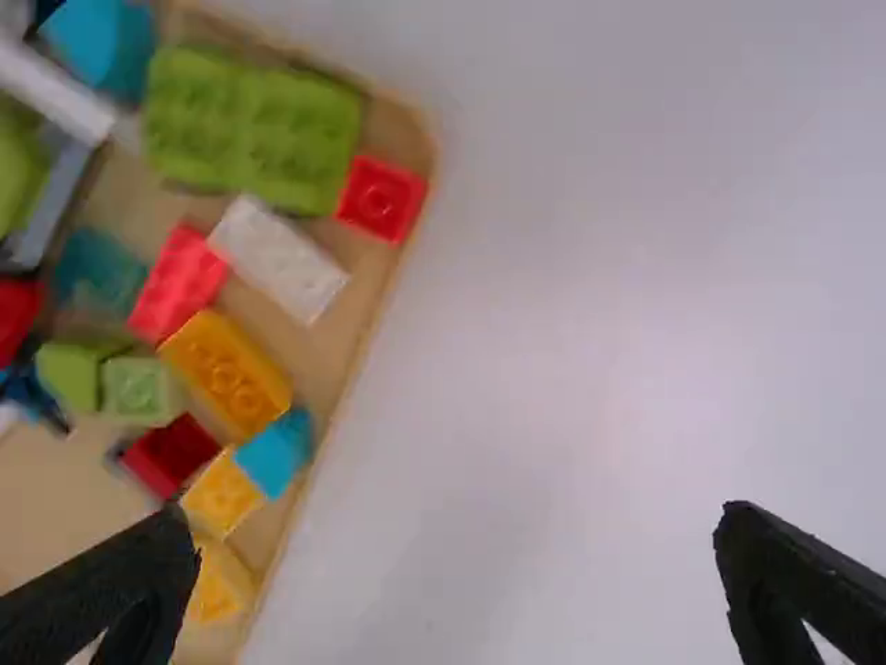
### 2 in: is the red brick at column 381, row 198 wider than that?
No.

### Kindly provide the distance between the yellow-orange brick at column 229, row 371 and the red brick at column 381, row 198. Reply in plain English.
roughly 4.6 in

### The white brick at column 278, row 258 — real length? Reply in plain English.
It comes to about 2.6 in.

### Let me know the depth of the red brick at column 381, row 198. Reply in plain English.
I'd estimate 9.6 in.

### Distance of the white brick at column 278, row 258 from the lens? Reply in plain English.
Somewhere near 10.3 in.

